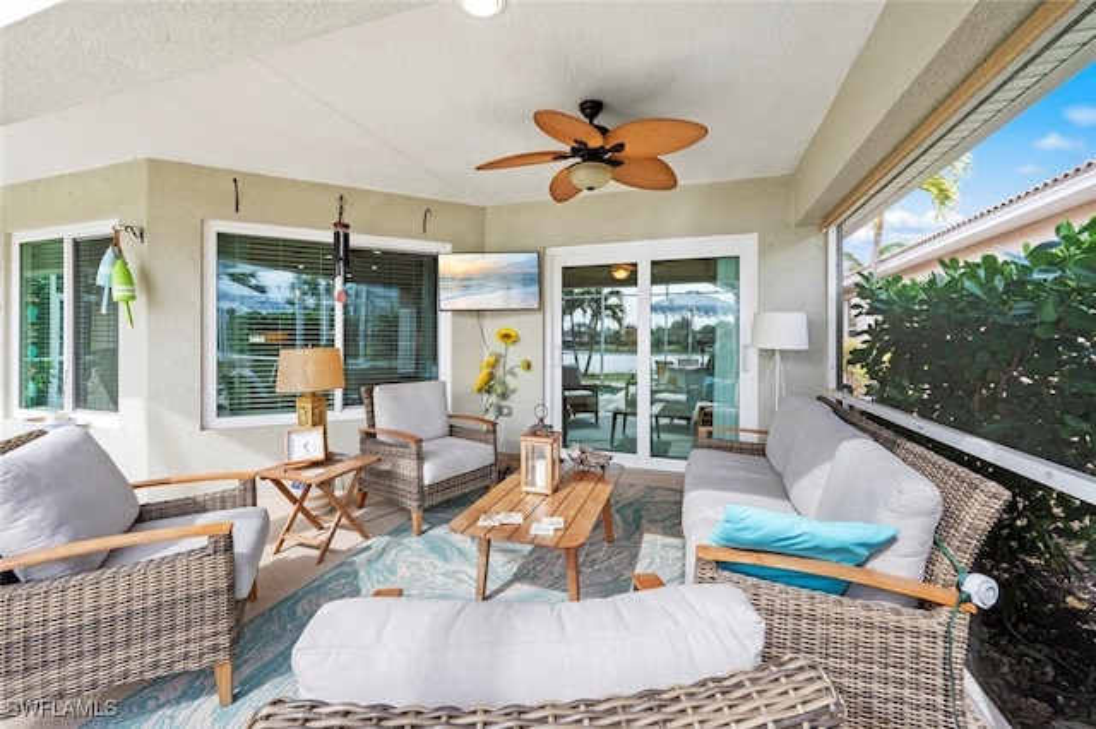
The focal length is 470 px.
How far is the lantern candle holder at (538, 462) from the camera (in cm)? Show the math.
Endpoints: (540, 431), (540, 494)
True size ≈ 35.7 cm
Size in the image = 494 − 431 = 63 px
Distance = focal length × true size ÷ size in the image = 470 × 35.7 ÷ 63 = 266.3 cm
